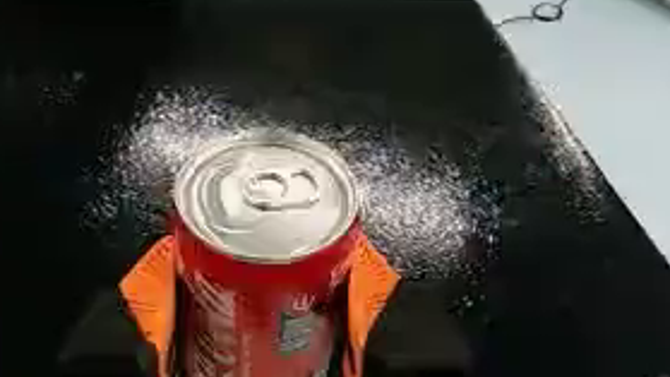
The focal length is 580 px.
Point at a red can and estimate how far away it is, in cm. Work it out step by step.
Location: (267, 200)
Edge pixels: (186, 282), (339, 282)
Apparent size = 339 - 186 = 153 px
Real size: about 4.5 cm
Distance = focal length * real size / apparent size = 580 * 4.5 / 153 = 17.1 cm
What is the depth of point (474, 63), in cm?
41.5
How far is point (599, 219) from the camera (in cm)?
32.0
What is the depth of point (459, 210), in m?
0.316
